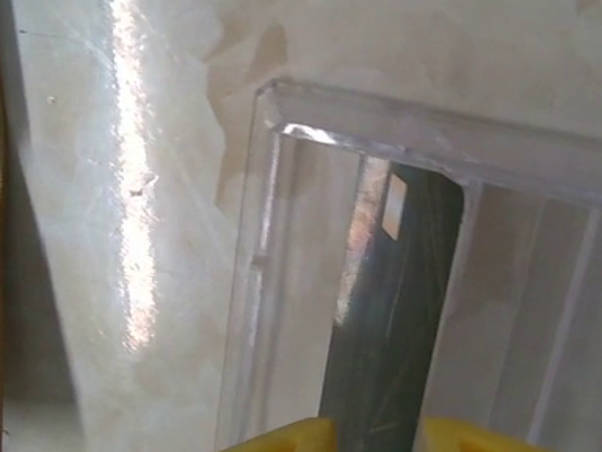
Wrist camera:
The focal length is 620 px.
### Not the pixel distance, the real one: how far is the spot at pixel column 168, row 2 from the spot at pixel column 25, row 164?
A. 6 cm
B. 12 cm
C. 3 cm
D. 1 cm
A

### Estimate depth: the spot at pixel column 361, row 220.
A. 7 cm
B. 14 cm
B

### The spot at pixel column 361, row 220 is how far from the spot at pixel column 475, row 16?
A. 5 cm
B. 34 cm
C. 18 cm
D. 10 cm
A

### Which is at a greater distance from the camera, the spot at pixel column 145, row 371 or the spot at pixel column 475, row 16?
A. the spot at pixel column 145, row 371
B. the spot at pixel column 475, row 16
A

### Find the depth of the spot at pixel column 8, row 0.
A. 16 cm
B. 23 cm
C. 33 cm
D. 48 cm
A

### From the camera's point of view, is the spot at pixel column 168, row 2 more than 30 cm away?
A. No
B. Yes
A

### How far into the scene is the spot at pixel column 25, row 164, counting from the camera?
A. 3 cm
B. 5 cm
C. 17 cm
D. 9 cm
C

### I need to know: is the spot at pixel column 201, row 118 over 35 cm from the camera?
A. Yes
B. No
B

